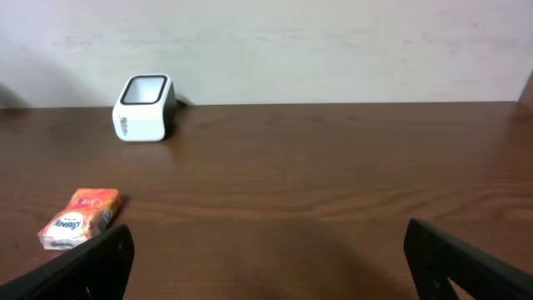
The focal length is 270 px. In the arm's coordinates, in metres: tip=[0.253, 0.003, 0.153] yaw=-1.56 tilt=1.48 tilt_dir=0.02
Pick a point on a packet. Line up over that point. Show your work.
Packet: pixel (80, 222)
Where the gripper would land: below the image
Error right in the image ≈ -0.197 m
Error up in the image ≈ 0.136 m
Image right, in the arm's axes = (cos(yaw), sin(yaw)) = (cos(-1.56), sin(-1.56)) = (0.011, -1.000)
Image up, in the arm's axes = (-sin(yaw), cos(yaw)) = (1.000, 0.011)
Move = error right × image right + error up × image up = -0.197 × (0.011, -1.000) + 0.136 × (1.000, 0.011) = (0.134, 0.198) m
Goal = tip + move = (0.253, 0.003) + (0.134, 0.198) = (0.387, 0.201) m
Length of the move = √(0.134² + 0.198²) = 0.239 m
Lined up to begin with (within 0.02 m)? 0.239 ≥ 0.02, so no
